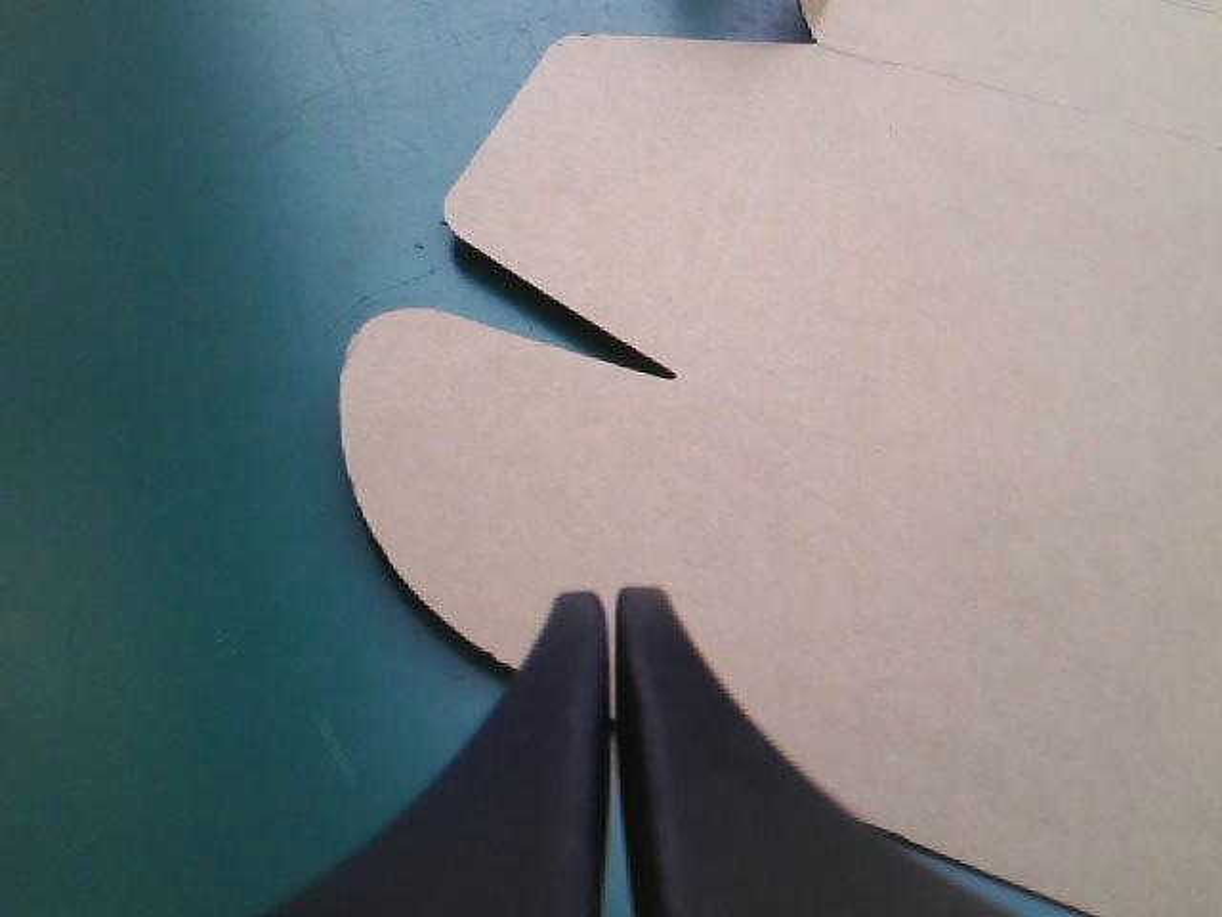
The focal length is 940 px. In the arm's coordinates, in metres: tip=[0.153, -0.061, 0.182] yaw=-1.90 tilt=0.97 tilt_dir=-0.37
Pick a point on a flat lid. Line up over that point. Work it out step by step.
Flat lid: pixel (862, 478)
Spot straight below the gripper: (593, 822)
Offset right in the picture ≈ 0.071 m
Offset up in the picture ≈ 0.081 m
Picture right, in the arm's axes = (cos(yaw), sin(yaw)) = (cos(-1.90), sin(-1.90)) = (-0.323, -0.946)
Picture up, in the arm's axes = (-sin(yaw), cos(yaw)) = (0.946, -0.323)
Move = offset right × picture right + offset up × picture up = 0.071 × (-0.323, -0.946) + 0.081 × (0.946, -0.323) = (0.054, -0.093) m
Goal = tip + move = (0.153, -0.061) + (0.054, -0.093) = (0.207, -0.154) m
Length of the move = √(0.054² + (-0.093)²) = 0.108 m
Lined up already (within 0.02 m)? 0.108 ≥ 0.02, so no
